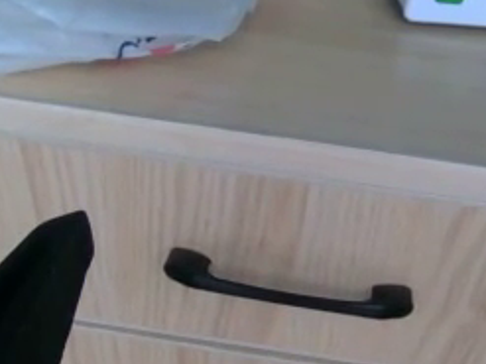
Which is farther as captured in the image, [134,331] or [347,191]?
[134,331]

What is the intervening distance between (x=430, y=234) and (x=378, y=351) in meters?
0.079

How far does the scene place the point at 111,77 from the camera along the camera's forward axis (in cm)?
31.3

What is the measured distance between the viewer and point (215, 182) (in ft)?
0.922

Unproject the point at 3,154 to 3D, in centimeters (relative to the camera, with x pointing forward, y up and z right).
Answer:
(29.3, 1.1, -10.1)

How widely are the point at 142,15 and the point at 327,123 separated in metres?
0.095

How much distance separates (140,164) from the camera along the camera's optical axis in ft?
0.932

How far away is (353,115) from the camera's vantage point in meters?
0.306

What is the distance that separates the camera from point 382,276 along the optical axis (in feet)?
0.960

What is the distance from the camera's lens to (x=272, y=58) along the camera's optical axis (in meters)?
0.343

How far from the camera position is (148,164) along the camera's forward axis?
0.930 ft

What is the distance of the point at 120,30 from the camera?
30.0cm

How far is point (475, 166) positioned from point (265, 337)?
136 mm

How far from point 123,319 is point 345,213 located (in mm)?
136

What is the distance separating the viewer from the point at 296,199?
0.279 metres

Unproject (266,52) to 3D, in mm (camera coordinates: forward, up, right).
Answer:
(349, 66, 14)

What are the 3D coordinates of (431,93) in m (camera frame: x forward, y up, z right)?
(0.324, 0.044, 0.095)

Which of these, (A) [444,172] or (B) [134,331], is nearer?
(A) [444,172]

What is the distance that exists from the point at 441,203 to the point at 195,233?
10.9cm

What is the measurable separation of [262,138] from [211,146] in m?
0.023
